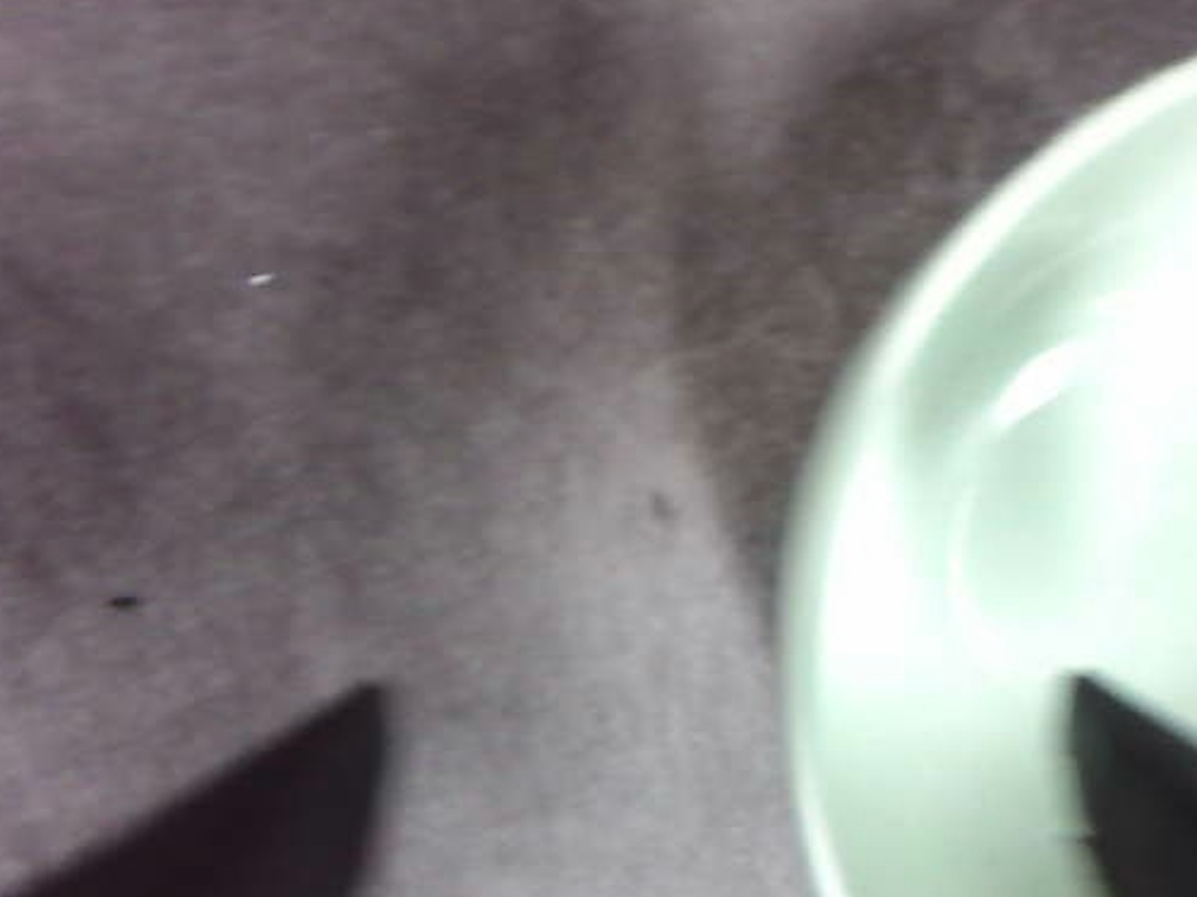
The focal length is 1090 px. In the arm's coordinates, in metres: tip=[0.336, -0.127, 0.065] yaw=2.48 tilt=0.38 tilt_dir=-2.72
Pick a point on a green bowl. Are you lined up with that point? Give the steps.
Green bowl: at (1193, 514)
Where the gripper would land: (685, 633)
Error right in the picture ≈ 0.080 m
Error up in the picture ≈ 0.016 m
Picture right, in the arm's axes = (cos(yaw), sin(yaw)) = (cos(2.48), sin(2.48)) = (-0.789, 0.614)
Picture up, in the arm's axes = (-sin(yaw), cos(yaw)) = (-0.614, -0.789)
Move = error right * picture right + error up * picture up = 0.080 * (-0.789, 0.614) + 0.016 * (-0.614, -0.789) = (-0.073, 0.036) m
Goal = tip + move = (0.336, -0.127) + (-0.073, 0.036) = (0.263, -0.091) m
Distance to move = sqrt((-0.073)^2 + 0.036^2) = 0.081 m
Lined up (within 0.02 m)? 0.081 >= 0.02, so no
